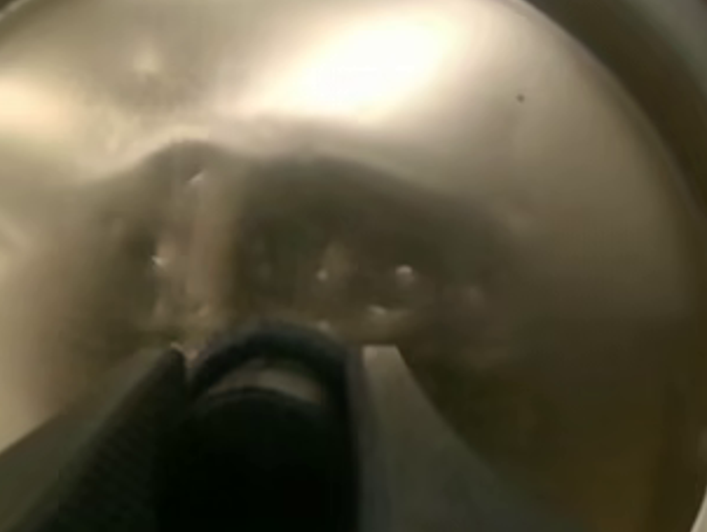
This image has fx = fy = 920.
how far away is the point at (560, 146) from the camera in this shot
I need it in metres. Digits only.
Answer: 0.153
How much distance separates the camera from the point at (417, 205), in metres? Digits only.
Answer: 0.152
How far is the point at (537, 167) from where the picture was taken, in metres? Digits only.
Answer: 0.153
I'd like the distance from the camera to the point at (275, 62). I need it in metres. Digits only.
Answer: 0.151
